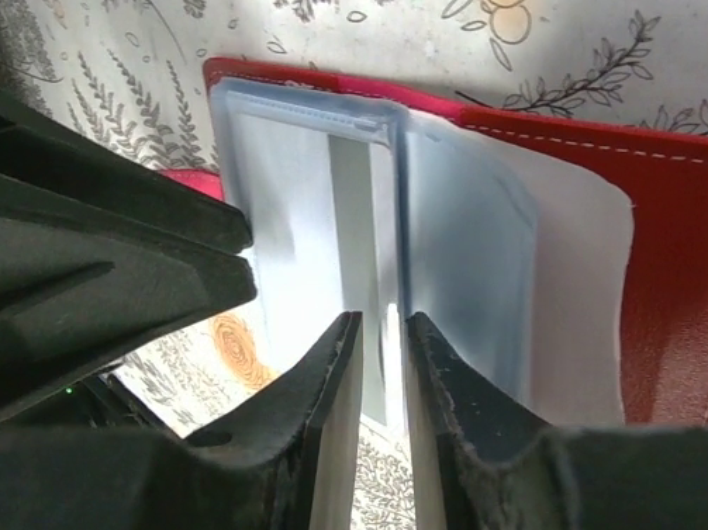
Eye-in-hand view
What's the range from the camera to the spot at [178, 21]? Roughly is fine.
Maybe 8 inches.
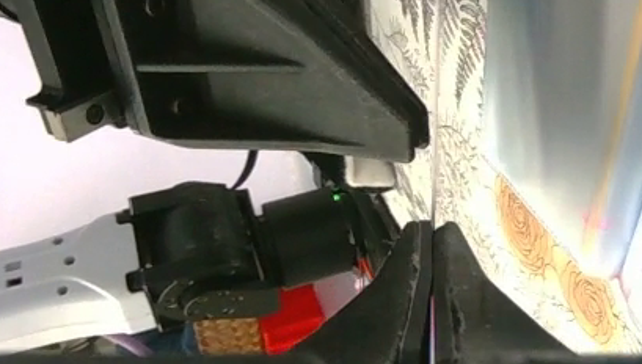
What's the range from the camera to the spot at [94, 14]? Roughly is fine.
Maybe 8 inches.
